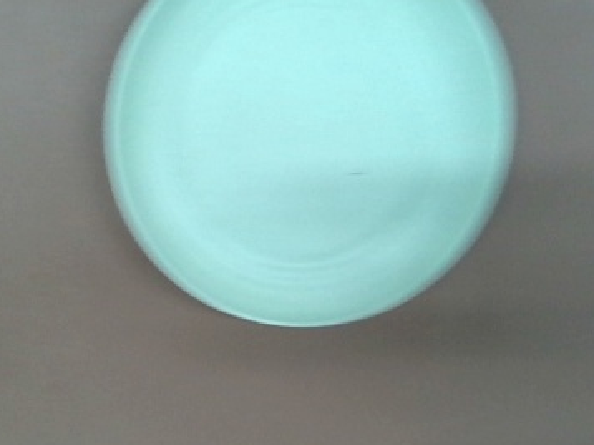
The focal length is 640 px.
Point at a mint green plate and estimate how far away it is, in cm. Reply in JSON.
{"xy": [311, 100], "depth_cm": 37.9}
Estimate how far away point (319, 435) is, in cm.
45.6
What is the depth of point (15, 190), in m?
0.41
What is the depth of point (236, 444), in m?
0.46
